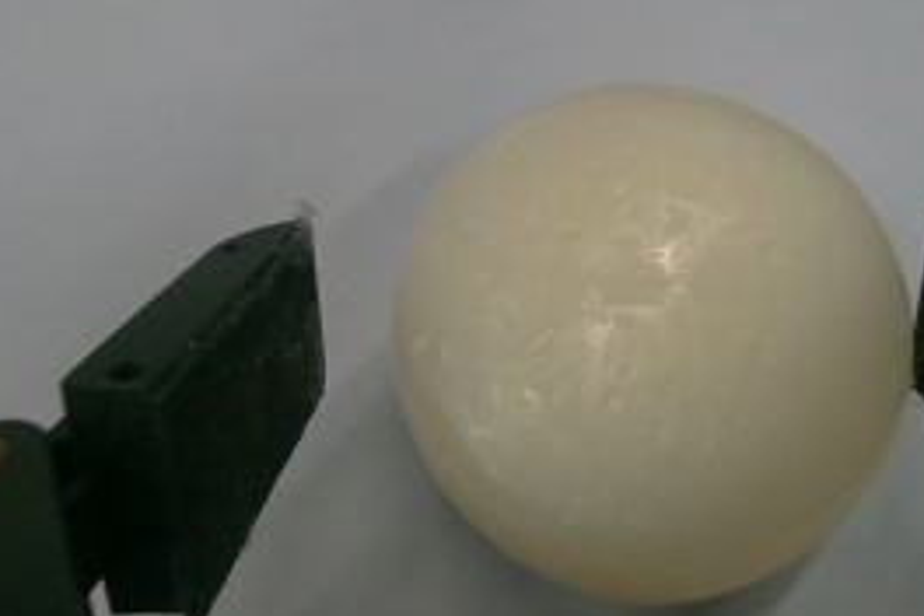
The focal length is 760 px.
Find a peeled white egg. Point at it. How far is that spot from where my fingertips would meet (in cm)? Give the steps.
Where the fingertips would meet: pixel (604, 267), depth ~ 11.4 cm
Peeled white egg: pixel (656, 309), depth ~ 8.8 cm
Forward = object depth - fingertip depth = 8.8 - 11.4 = -2.6 cm
Right of the fingertips ~ 0.4 cm
Down from the fingertips ~ 0.3 cm
Distance = sqrt(forward**2 + right**2 + down**2) = sqrt((-2.6)**2 + 0.4**2 + 0.3**2) = 2.6 cm
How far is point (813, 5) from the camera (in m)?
0.16
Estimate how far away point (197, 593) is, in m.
0.07
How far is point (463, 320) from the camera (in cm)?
9.1
